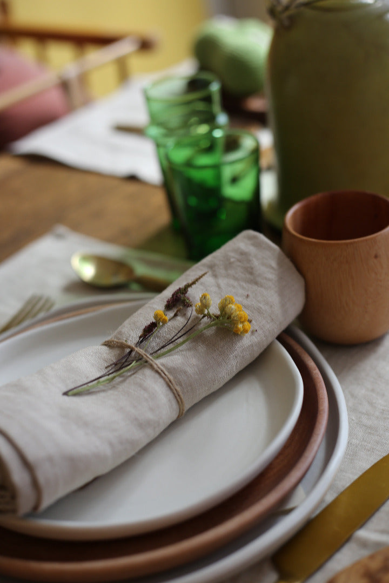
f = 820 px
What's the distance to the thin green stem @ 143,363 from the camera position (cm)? 46.7
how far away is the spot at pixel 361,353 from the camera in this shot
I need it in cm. 53.5
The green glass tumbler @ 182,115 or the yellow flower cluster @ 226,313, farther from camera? green glass tumbler
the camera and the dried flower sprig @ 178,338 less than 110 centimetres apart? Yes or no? Yes
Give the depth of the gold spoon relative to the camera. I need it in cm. 64.6
